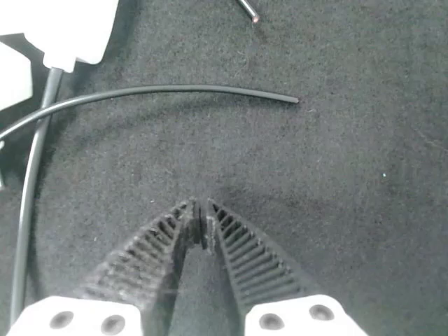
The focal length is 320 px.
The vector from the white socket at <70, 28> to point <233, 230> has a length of one hundred two millimetres.
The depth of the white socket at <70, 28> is one hundred twenty-eight millimetres.
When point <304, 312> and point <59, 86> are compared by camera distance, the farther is point <59, 86>.
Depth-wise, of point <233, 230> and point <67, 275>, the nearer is point <233, 230>.
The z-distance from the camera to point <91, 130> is one hundred forty-two millimetres.
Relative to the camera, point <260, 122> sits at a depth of one hundred forty millimetres.
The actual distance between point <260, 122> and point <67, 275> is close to one hundred six millimetres.
